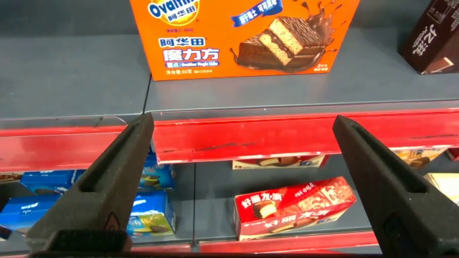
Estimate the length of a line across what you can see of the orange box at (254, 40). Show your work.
True size ≈ 17.1 cm
Opposite edges: (142, 40), (342, 40)
Size in pixels = 342 − 142 = 200 px
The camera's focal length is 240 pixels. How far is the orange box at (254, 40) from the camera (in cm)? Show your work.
Depth = focal length × true size / size in pixels = 240 × 17.1 / 200 = 20.5 cm
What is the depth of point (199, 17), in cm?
18.1
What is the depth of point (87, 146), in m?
0.20
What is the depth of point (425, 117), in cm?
21.1
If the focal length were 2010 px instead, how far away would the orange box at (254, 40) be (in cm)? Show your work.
Depth = focal length × true size / size in pixels = 2010 × 17.1 / 200 = 171.9 cm
